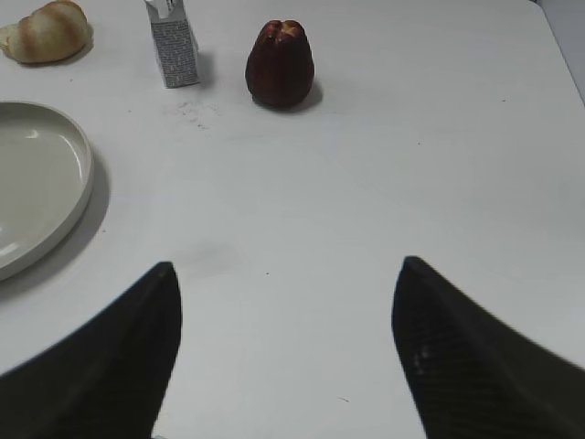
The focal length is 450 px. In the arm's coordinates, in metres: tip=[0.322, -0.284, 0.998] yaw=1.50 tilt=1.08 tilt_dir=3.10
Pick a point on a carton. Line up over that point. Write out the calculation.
Carton: pixel (173, 40)
Where the gripper would land: below the image
Error right in the image ≈ -0.129 m
Error up in the image ≈ 0.389 m
Image right, in the arm's axes = (cos(yaw), sin(yaw)) = (cos(1.50), sin(1.50)) = (0.071, 0.997)
Image up, in the arm's axes = (-sin(yaw), cos(yaw)) = (-0.997, 0.071)
Move = error right × image right + error up × image up = -0.129 × (0.071, 0.997) + 0.389 × (-0.997, 0.071) = (-0.397, -0.101) m
Goal = tip + move = (0.322, -0.284) + (-0.397, -0.101) = (-0.075, -0.385) m
Distance to move = √((-0.397)² + (-0.101)²) = 0.410 m
Lined up before moving (within 0.02 m)? 0.410 ≥ 0.02, so no
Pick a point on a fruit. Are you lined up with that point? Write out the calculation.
Fruit: pixel (279, 63)
Where the gripper would land: below the image
Error right in the image ≈ -0.014 m
Error up in the image ≈ 0.347 m
Image right, in the arm's axes = (cos(yaw), sin(yaw)) = (cos(1.50), sin(1.50)) = (0.071, 0.997)
Image up, in the arm's axes = (-sin(yaw), cos(yaw)) = (-0.997, 0.071)
Move = error right × image right + error up × image up = -0.014 × (0.071, 0.997) + 0.347 × (-0.997, 0.071) = (-0.347, 0.011) m
Goal = tip + move = (0.322, -0.284) + (-0.347, 0.011) = (-0.025, -0.273) m
Distance to move = √((-0.347)² + 0.011²) = 0.347 m
Lined up (within 0.02 m)? 0.347 ≥ 0.02, so no
